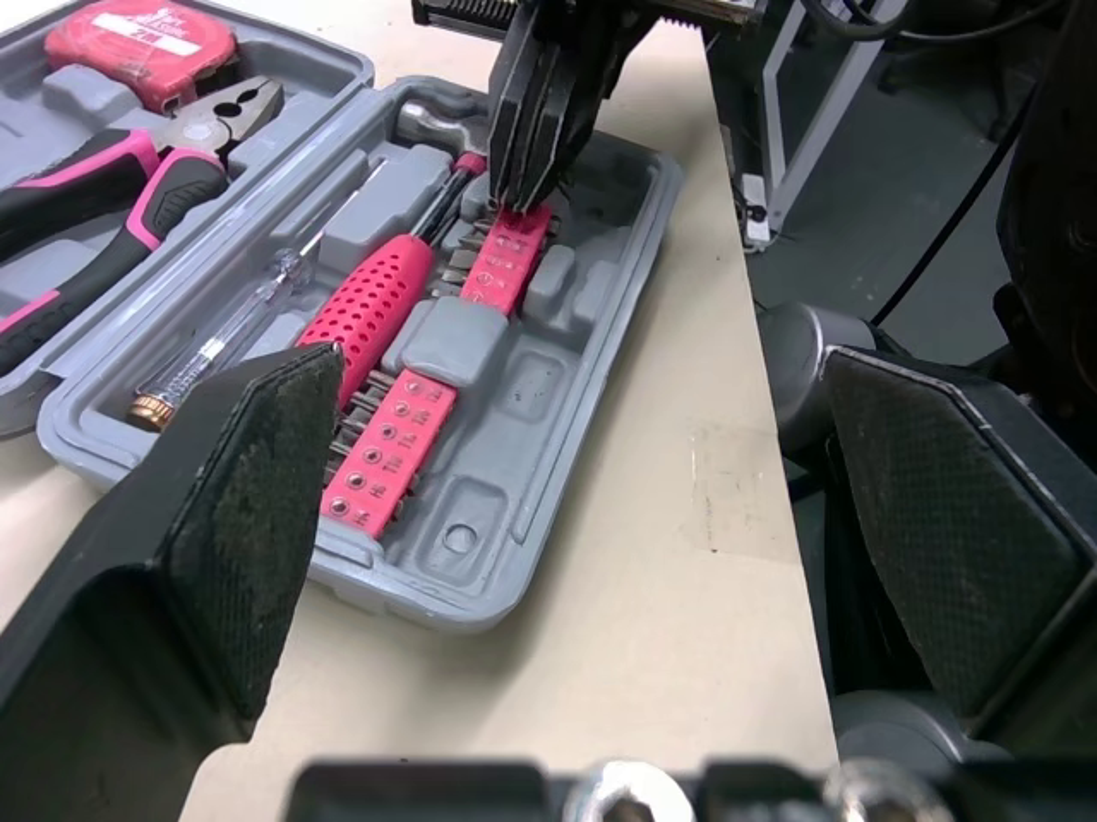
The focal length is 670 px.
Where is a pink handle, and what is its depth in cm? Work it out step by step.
Position in the image: (367, 309)
Endpoints: (337, 290), (394, 333)
Size in pixels = √((394 - 337)² + (333 - 290)²) = 71 px
Physical size ≈ 2.0 cm
Distance = focal length · physical size / size in pixels = 670 · 2.0 / 71 = 18.9 cm
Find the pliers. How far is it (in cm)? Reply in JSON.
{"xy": [168, 170], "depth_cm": 20.2}
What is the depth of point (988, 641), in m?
0.065
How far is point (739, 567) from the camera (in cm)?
17.8
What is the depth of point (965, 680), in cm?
6.9
